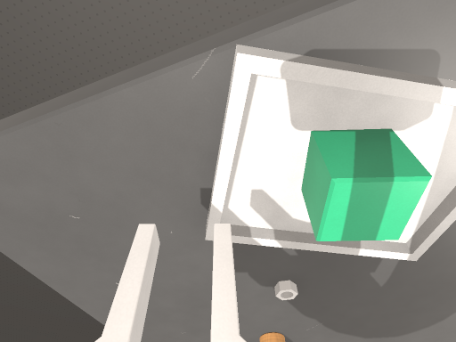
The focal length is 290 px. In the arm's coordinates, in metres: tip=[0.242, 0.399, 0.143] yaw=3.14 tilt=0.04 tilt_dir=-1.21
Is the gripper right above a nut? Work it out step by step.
Nut: at (288, 288)
Where the gripper would land: (196, 162)
Error right in the picture ≈ 0.068 m
Error up in the picture ≈ -0.122 m
Picture right, in the arm's axes = (cos(yaw), sin(yaw)) = (cos(3.14), sin(3.14)) = (-1.000, 0.002)
Picture up, in the arm's axes = (-sin(yaw), cos(yaw)) = (-0.002, -1.000)
Move = error right · picture right + error up · picture up = 0.068 · (-1.000, 0.002) + (-0.122) · (-0.002, -1.000) = (-0.068, 0.122) m
New position = tip + move = (0.242, 0.399) + (-0.068, 0.122) = (0.174, 0.521) m
Length of the move = √((-0.068)² + 0.122²) = 0.140 m
Lined up (within 0.02 m)? 0.140 ≥ 0.02, so no
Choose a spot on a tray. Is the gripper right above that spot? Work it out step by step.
Tray: at (286, 138)
Where the gripper would land: (196, 162)
Error right in the picture ≈ 0.049 m
Error up in the picture ≈ 0.019 m
Picture right, in the arm's axes = (cos(yaw), sin(yaw)) = (cos(3.14), sin(3.14)) = (-1.000, 0.002)
Picture up, in the arm's axes = (-sin(yaw), cos(yaw)) = (-0.002, -1.000)
Move = error right · picture right + error up · picture up = 0.049 · (-1.000, 0.002) + 0.019 · (-0.002, -1.000) = (-0.049, -0.019) m
New position = tip + move = (0.242, 0.399) + (-0.049, -0.019) = (0.193, 0.380) m
Length of the move = √((-0.049)² + (-0.019)²) = 0.053 m
Lined up (within 0.02 m)? 0.053 ≥ 0.02, so no
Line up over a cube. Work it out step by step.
Cube: at (361, 184)
Where the gripper would land: (196, 162)
Error right in the picture ≈ 0.073 m
Error up in the picture ≈ 0.022 m, ignoring height (the point only appears below the landing spot because of the viewpoint)
Picture right, in the arm's axes = (cos(yaw), sin(yaw)) = (cos(3.14), sin(3.14)) = (-1.000, 0.002)
Picture up, in the arm's axes = (-sin(yaw), cos(yaw)) = (-0.002, -1.000)
Move = error right · picture right + error up · picture up = 0.073 · (-1.000, 0.002) + 0.022 · (-0.002, -1.000) = (-0.073, -0.022) m
New position = tip + move = (0.242, 0.399) + (-0.073, -0.022) = (0.169, 0.377) m
Length of the move = √((-0.073)² + (-0.022)²) = 0.076 m
Lined up before the move (within 0.02 m)? 0.076 ≥ 0.02, so no
